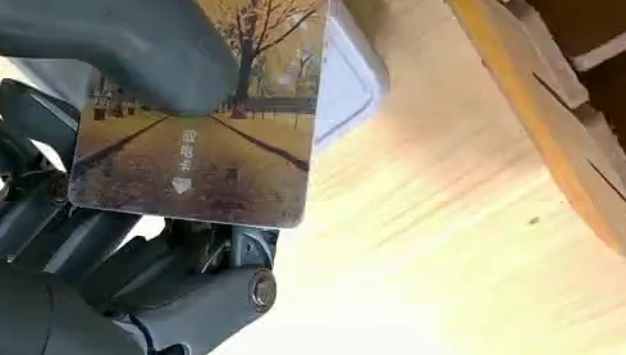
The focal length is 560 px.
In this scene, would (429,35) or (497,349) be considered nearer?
(429,35)

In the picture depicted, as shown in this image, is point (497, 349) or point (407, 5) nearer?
point (407, 5)

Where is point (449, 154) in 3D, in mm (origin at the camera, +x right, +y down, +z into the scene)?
(54, -10, 236)

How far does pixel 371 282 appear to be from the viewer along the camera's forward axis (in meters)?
0.275

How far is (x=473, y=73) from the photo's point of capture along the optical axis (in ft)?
0.706

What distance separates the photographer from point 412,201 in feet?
0.814

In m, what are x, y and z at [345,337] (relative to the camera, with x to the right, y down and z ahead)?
(0.015, 0.083, 0.296)

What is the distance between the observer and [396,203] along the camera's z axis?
0.246 metres

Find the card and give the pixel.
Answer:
(274, 7)

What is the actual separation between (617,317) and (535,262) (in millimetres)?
79

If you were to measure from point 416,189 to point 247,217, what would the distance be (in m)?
0.138

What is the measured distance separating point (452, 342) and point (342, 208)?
12.5cm

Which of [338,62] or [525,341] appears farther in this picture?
[525,341]

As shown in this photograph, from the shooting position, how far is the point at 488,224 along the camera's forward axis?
0.268 meters

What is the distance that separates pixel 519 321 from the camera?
1.043 feet

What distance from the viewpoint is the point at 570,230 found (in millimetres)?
282

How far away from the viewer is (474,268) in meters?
0.284

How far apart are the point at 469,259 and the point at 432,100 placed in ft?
0.315
